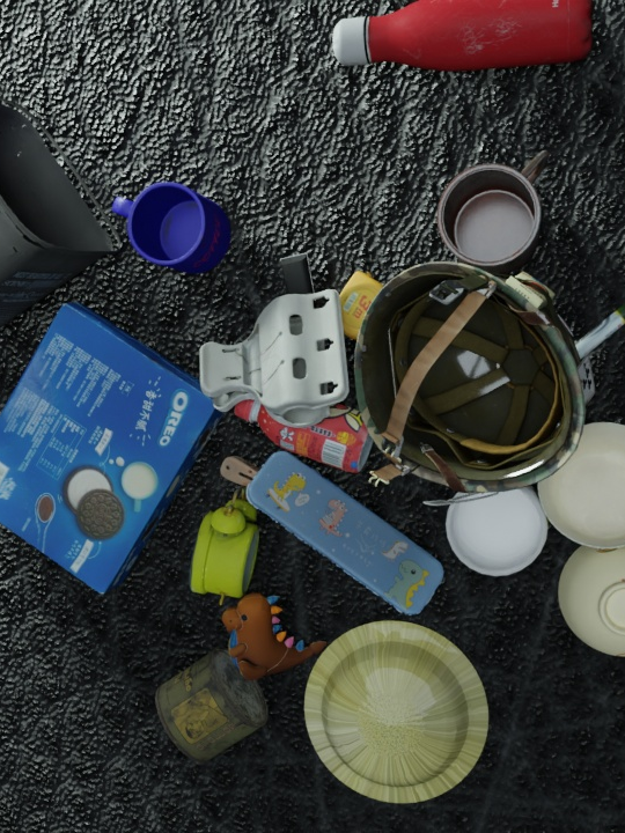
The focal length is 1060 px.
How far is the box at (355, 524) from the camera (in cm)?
103.2
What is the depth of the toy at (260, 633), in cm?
105.7
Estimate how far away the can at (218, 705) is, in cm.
106.2
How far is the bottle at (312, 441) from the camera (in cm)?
104.5
